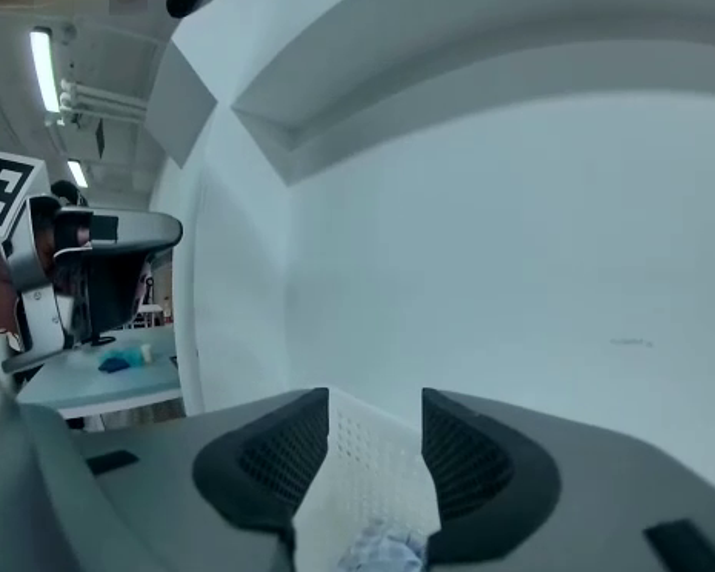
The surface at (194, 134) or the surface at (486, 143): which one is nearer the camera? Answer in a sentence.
In this photo, of the surface at (194, 134) and the surface at (486, 143), the one closer to the camera is the surface at (486, 143).
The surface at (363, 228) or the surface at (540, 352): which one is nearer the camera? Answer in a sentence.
In this photo, of the surface at (363, 228) and the surface at (540, 352), the one closer to the camera is the surface at (540, 352).
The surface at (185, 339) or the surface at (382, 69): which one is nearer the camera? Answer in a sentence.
In this photo, of the surface at (185, 339) and the surface at (382, 69), the one closer to the camera is the surface at (382, 69).
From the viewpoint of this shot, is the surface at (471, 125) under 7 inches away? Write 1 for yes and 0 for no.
0
